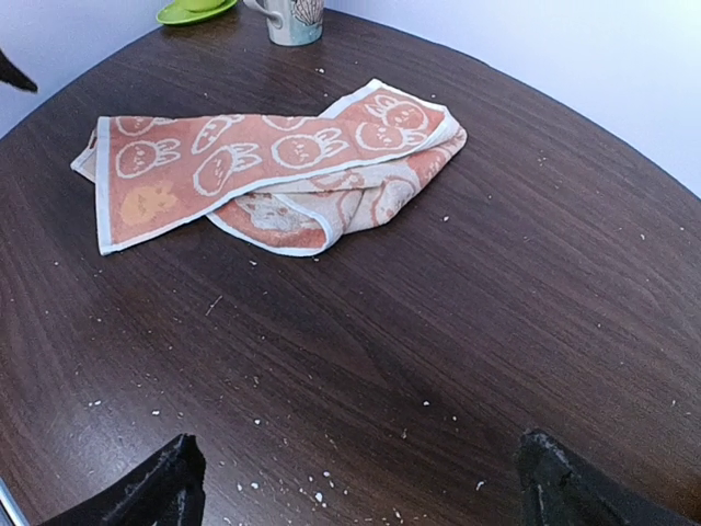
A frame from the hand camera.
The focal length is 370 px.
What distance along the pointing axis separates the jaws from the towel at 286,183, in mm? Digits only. 222
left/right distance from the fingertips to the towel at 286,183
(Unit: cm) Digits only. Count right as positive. -5.7
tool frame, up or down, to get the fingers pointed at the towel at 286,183 up
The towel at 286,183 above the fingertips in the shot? yes
